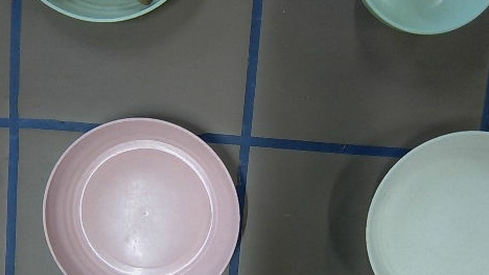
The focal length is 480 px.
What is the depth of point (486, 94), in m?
0.49
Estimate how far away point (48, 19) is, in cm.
49.4
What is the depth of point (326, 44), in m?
0.49
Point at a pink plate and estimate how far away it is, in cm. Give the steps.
Pixel: (141, 213)
Edges: (43, 215), (239, 215)
Span in pixels = 239 - 43 = 196 px
Actual span ~ 20.4 cm
Depth = focal length * actual span / span in pixels = 480 * 20.4 / 196 = 50.0 cm
